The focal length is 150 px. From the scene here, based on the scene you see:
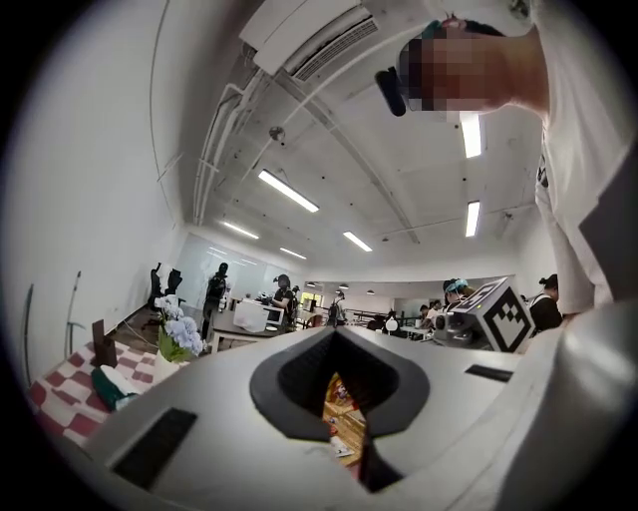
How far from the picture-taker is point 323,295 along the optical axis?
17.554 ft

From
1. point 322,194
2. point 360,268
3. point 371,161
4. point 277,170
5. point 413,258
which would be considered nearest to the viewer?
point 371,161

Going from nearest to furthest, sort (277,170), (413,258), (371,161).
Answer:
(371,161) < (277,170) < (413,258)

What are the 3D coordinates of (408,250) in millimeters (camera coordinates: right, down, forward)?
(2418, -36, 4243)

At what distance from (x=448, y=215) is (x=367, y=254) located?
2708 mm

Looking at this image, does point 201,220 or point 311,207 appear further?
point 201,220

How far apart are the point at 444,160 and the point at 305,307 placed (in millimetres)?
5173

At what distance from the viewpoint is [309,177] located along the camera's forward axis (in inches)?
114.01

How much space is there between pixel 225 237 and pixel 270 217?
1.688 m

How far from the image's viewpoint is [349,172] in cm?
261.5

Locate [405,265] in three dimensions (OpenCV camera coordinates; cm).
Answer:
(227.0, 43.6, 414.9)

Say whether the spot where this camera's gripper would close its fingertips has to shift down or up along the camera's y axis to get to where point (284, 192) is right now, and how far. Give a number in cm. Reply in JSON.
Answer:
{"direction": "up", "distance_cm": 101.2}

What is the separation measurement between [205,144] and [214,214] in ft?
12.002

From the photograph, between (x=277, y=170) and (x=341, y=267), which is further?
(x=341, y=267)

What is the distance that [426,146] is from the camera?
1702 millimetres

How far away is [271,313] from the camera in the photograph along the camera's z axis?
193.6 cm

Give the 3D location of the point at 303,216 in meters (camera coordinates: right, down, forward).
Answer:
(-0.733, -1.054, 4.401)

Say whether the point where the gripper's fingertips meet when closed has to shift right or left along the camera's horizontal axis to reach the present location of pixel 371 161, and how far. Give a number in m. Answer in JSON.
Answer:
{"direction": "right", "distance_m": 0.705}

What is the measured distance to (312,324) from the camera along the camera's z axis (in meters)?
4.534

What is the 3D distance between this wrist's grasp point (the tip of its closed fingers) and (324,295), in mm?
5453

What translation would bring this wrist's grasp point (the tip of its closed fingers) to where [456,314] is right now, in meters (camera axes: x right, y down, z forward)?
(0.146, 0.023, 0.031)

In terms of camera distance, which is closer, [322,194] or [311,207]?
[311,207]

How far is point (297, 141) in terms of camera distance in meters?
2.131

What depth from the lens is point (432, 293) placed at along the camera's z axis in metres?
3.883

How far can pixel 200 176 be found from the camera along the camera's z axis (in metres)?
1.903

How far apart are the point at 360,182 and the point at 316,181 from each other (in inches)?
35.69

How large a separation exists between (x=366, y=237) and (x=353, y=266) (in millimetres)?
1108
